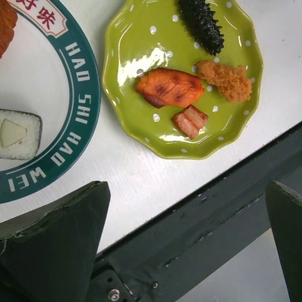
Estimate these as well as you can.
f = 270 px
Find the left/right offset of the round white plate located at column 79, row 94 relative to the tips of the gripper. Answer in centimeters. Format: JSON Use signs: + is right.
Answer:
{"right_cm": -10.4}
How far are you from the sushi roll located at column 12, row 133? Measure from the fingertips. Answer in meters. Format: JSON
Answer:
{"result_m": 0.170}
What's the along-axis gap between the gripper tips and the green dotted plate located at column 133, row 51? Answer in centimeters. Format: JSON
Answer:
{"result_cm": 17.7}
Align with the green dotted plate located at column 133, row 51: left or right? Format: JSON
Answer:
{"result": "left"}
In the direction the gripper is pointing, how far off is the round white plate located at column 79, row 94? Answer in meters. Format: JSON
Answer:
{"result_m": 0.128}
